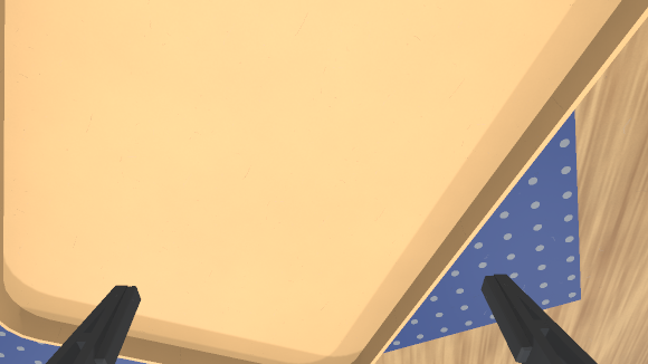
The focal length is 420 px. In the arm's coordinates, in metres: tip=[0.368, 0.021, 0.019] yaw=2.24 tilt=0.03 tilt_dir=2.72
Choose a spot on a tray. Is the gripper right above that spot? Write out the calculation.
Tray: at (260, 163)
Where the gripper would land: (300, 145)
Offset right in the picture ≈ -0.019 m
Offset up in the picture ≈ -0.008 m
Picture right, in the arm's axes = (cos(yaw), sin(yaw)) = (cos(2.24), sin(2.24)) = (-0.620, 0.784)
Picture up, in the arm's axes = (-sin(yaw), cos(yaw)) = (-0.784, -0.620)
Move = offset right · picture right + offset up · picture up = -0.019 · (-0.620, 0.784) + (-0.008) · (-0.784, -0.620) = (0.018, -0.010) m
Target = tip + move = (0.368, 0.021) + (0.018, -0.010) = (0.386, 0.011) m
Length of the move = √(0.018² + (-0.010)²) = 0.021 m
Lined up (within 0.02 m)? 0.021 ≥ 0.02, so no
